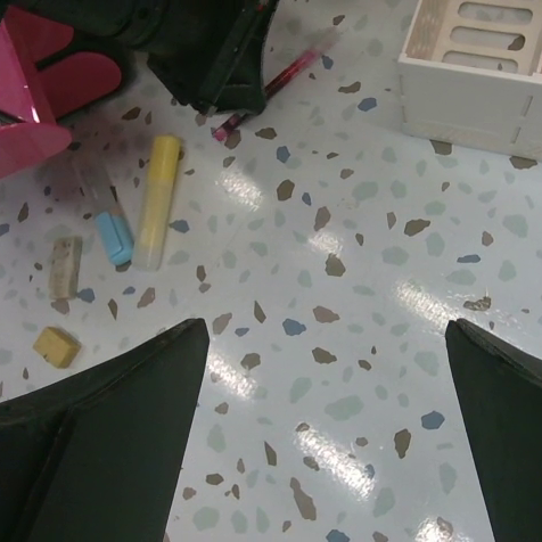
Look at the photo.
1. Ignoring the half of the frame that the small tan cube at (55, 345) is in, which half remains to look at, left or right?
right
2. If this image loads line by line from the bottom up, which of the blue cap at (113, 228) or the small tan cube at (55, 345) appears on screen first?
the small tan cube
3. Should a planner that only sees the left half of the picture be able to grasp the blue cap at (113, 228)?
yes
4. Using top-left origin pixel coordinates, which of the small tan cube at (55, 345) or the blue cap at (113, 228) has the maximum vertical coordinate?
the small tan cube
